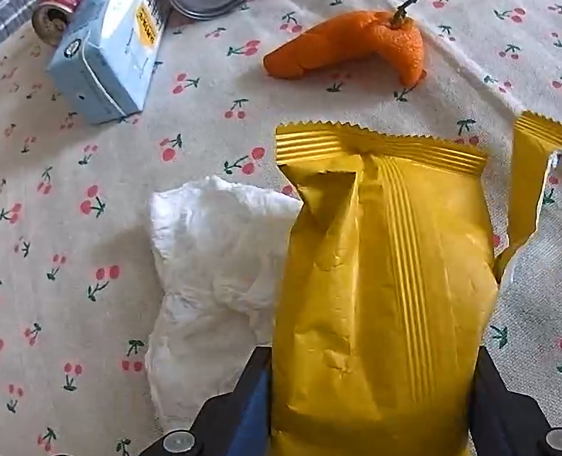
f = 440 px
crumpled white tissue (x, y) = (209,280)
pixel (220,184) to pixel (521,399) dist = 5 inches
yellow snack wrapper position in the image = (386,306)
line length pixel (439,351) to pixel (45,113) = 10 inches
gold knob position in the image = not in this picture
pixel (256,64) ↔ the light blue carton located at (117,46) distance = 3 inches
